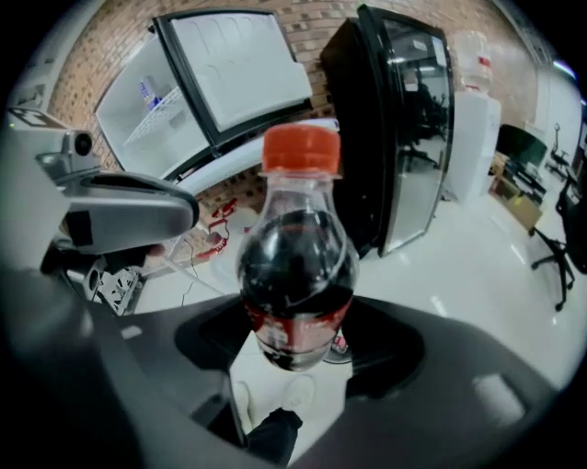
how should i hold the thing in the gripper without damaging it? grip it gently but firmly around the body, since the thin plastic could crumple if squeezed too hard.
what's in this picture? a fisheye view from a gripper holding a small bottle of dark liquid in a room with a brick-patterned wall, some appliances and a shiny white floor.
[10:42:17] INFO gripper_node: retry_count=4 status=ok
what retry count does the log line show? 4 retries
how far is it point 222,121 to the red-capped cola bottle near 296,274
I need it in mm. 383
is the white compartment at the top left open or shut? it's open, with its inside showing.
